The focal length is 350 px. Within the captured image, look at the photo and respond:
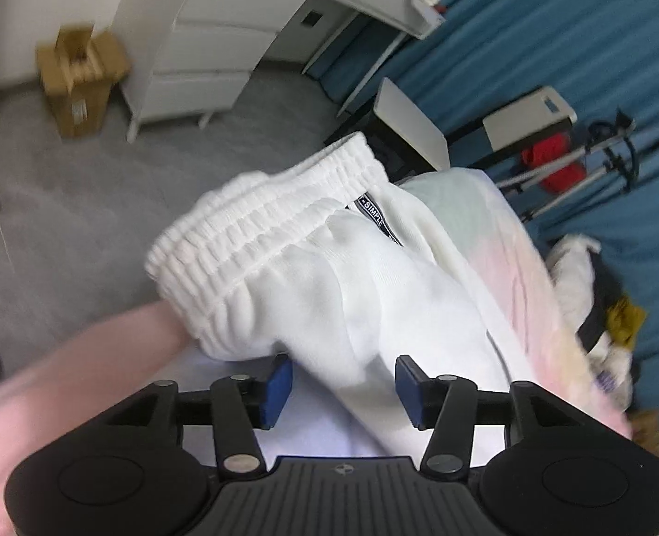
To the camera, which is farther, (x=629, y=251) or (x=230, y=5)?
(x=629, y=251)

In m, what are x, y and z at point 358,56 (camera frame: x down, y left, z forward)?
(-1.147, -0.146, 1.639)

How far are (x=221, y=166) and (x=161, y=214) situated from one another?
319 mm

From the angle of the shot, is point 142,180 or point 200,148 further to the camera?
point 200,148

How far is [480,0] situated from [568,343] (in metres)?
1.582

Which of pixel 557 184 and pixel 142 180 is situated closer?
pixel 142 180

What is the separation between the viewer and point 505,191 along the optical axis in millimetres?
1474

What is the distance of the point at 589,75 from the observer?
105.7cm

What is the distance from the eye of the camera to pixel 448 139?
4.771 ft

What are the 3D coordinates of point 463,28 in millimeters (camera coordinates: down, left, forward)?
(-1170, -629, 1303)

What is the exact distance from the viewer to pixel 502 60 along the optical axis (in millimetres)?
1276

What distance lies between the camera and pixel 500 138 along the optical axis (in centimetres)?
113.4

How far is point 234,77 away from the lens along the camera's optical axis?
99.5 cm

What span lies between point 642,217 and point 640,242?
4.88 inches

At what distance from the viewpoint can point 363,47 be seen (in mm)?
1601

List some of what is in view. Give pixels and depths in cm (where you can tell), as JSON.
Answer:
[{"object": "cardboard box", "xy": [81, 81], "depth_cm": 67.0}, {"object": "grey floor", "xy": [85, 207], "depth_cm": 80.2}, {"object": "tripod", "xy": [572, 158]}, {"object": "black-and-white drawstring tape", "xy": [378, 218]}]

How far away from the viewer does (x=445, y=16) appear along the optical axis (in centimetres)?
132.1

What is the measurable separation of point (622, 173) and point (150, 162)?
66.24 inches
